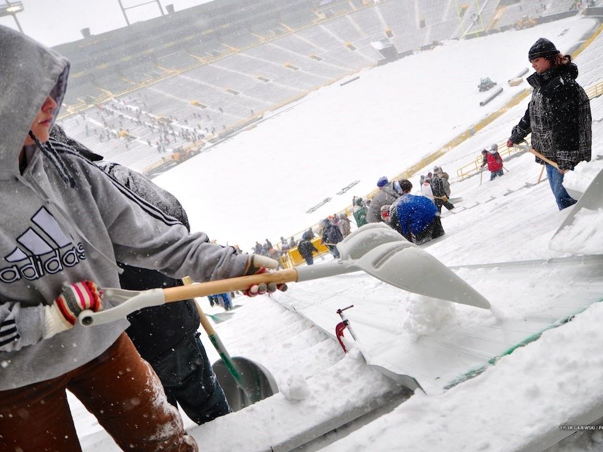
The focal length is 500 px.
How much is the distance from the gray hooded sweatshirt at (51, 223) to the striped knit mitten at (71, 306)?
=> 0.22 m
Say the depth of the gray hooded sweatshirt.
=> 1.26 m
